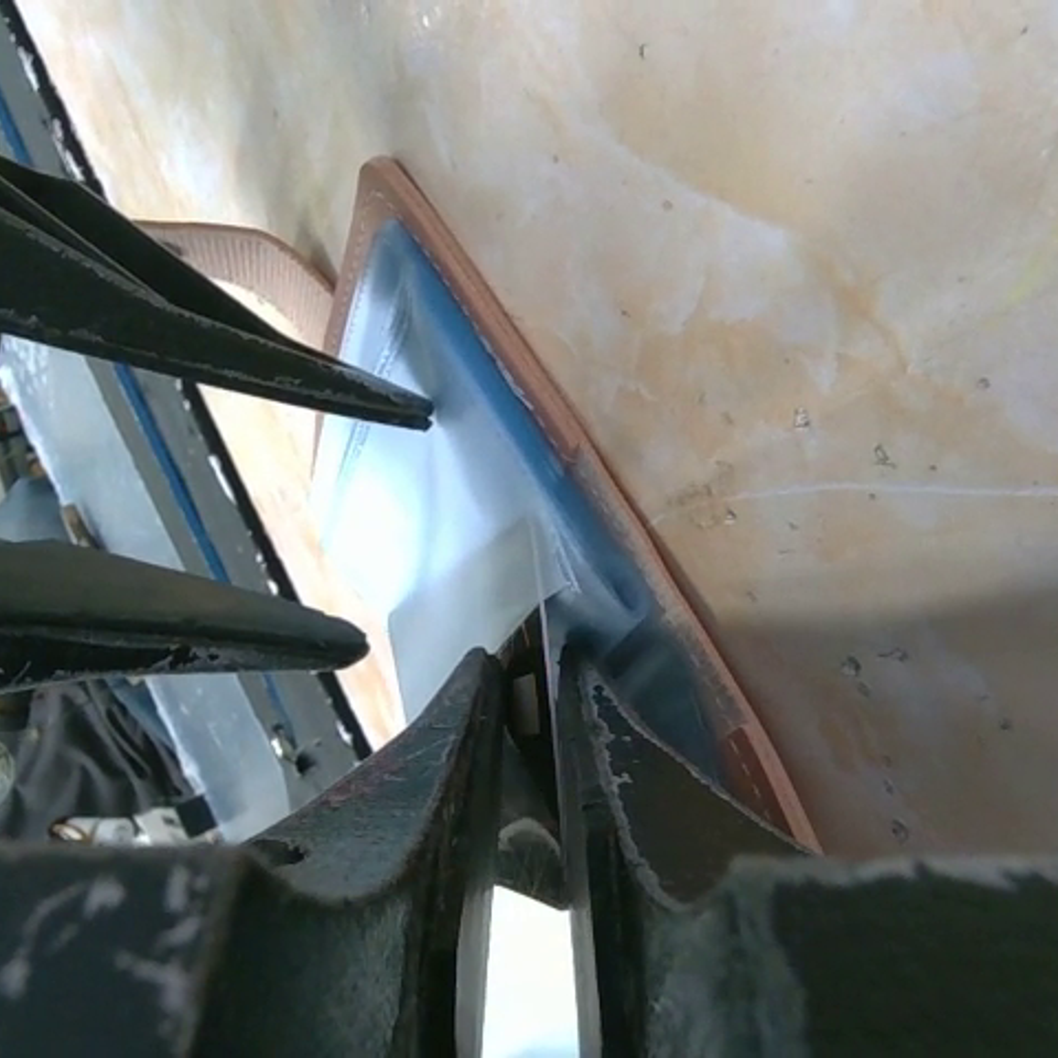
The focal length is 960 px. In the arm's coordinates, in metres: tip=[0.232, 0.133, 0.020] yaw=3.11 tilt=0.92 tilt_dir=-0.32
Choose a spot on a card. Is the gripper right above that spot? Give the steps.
Card: at (543, 585)
Going straight down, the gripper lands at: (534, 666)
Offset right in the image ≈ -0.003 m
Offset up in the image ≈ 0.013 m
Image right, in the arm's axes = (cos(yaw), sin(yaw)) = (cos(3.11), sin(3.11)) = (-1.000, 0.032)
Image up, in the arm's axes = (-sin(yaw), cos(yaw)) = (-0.032, -1.000)
Move = offset right · image right + offset up · image up = -0.003 · (-1.000, 0.032) + 0.013 · (-0.032, -1.000) = (0.003, -0.013) m
Target = tip + move = (0.232, 0.133) + (0.003, -0.013) = (0.235, 0.120) m
Length of the move = √(0.003² + (-0.013)²) = 0.013 m
Lined up (within 0.02 m)? 0.013 < 0.02, so yes
